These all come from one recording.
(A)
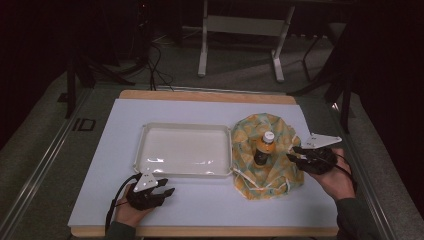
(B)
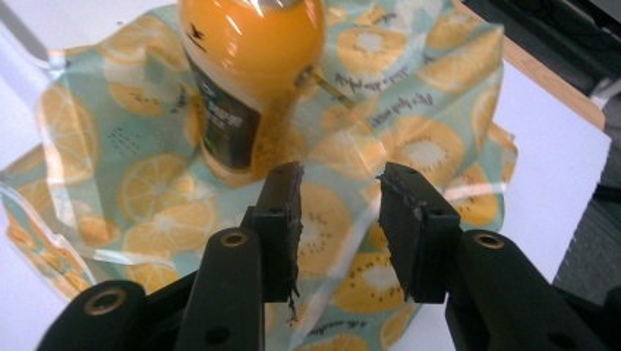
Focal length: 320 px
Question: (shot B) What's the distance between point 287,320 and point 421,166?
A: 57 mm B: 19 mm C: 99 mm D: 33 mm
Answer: C

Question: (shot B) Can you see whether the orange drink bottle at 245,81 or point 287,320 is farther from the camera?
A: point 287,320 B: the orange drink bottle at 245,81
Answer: A

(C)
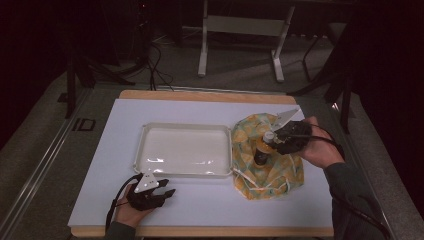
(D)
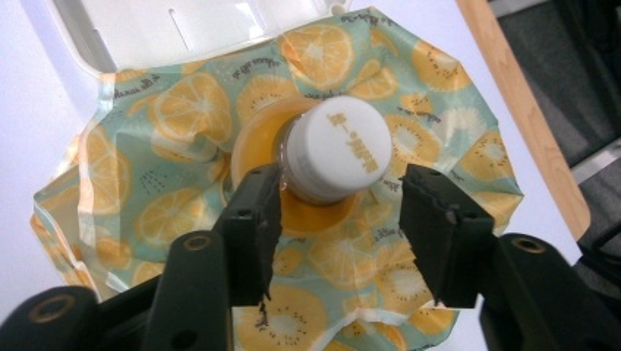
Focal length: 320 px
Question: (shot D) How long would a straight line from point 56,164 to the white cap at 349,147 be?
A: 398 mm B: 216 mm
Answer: B

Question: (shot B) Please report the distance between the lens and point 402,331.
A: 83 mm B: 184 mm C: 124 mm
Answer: B

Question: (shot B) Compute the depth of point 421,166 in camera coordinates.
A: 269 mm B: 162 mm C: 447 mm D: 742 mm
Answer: B

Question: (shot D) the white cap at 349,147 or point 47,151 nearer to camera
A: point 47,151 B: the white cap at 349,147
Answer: B

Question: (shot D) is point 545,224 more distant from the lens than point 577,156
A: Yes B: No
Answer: B

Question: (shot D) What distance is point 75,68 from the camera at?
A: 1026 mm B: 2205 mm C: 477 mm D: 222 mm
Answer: D

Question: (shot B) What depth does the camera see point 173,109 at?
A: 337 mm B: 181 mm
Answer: B

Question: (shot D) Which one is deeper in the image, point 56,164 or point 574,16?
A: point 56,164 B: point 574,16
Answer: B

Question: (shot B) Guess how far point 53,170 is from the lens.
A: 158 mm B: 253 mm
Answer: A

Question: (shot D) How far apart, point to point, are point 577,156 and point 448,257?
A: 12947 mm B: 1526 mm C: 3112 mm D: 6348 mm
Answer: B

